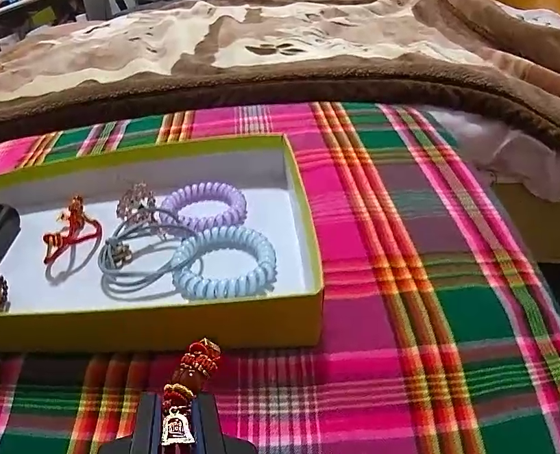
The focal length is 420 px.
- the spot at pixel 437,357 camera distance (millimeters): 178
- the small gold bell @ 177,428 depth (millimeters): 98
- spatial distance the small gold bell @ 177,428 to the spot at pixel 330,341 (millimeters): 101
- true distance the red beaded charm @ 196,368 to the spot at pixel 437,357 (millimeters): 113
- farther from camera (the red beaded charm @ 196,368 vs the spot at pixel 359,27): spot at pixel 359,27
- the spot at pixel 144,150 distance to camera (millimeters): 280
